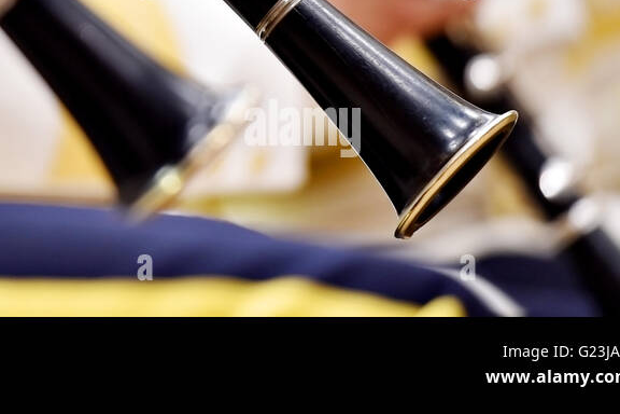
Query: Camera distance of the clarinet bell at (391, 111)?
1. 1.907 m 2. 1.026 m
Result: 2.
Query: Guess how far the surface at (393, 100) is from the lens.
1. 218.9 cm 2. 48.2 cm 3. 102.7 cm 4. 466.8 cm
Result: 3.
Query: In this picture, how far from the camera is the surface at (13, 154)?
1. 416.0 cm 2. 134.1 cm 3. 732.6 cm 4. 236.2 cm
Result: 2.
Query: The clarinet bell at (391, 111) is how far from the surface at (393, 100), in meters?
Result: 0.005 m.
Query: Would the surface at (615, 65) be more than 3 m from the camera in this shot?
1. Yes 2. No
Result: 2.
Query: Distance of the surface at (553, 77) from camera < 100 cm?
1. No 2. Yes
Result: 1.
